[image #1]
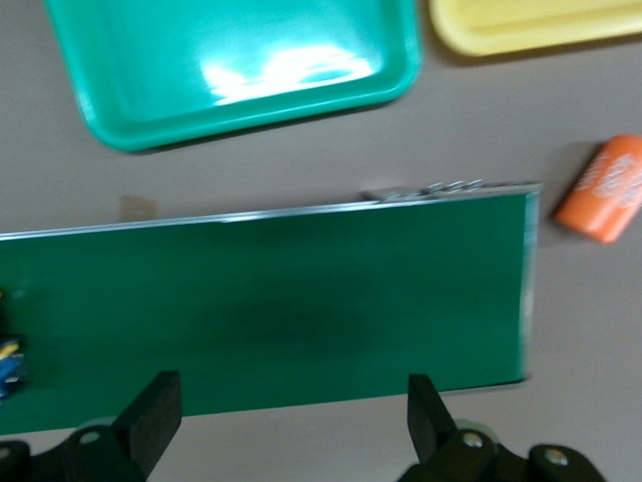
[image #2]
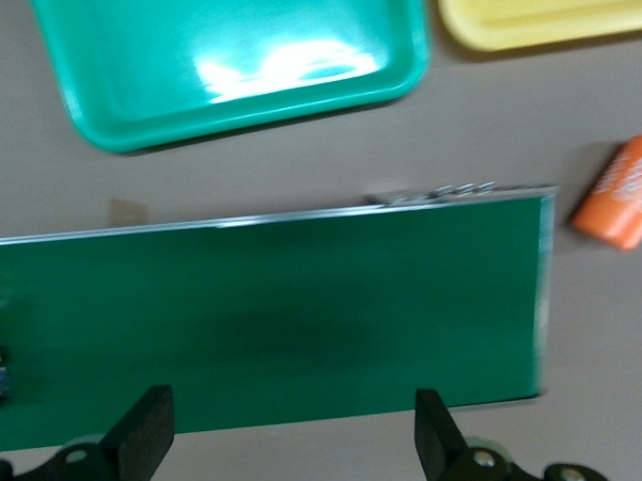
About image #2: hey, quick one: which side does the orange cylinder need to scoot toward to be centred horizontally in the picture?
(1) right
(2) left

2

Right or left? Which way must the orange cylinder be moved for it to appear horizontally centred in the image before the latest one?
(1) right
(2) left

2

